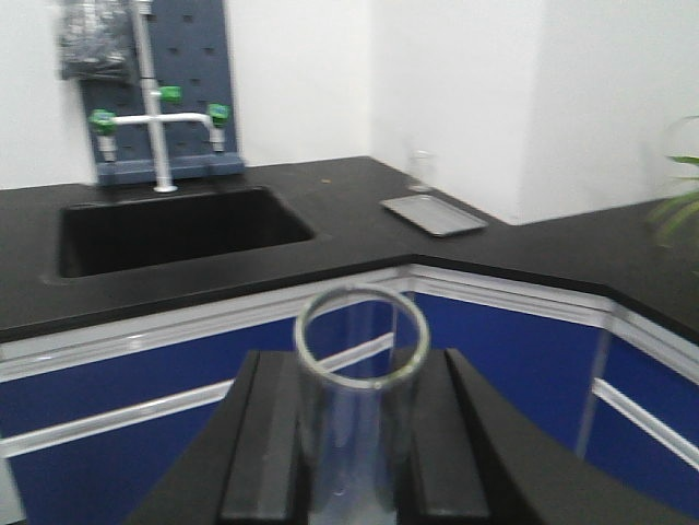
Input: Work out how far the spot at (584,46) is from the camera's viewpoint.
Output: 114 cm
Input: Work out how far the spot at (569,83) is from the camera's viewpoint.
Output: 116 cm
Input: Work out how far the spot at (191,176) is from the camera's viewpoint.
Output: 148 cm
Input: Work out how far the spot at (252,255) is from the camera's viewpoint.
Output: 105 cm
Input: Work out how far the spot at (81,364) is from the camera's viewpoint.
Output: 88 cm
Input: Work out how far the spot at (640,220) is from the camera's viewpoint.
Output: 129 cm
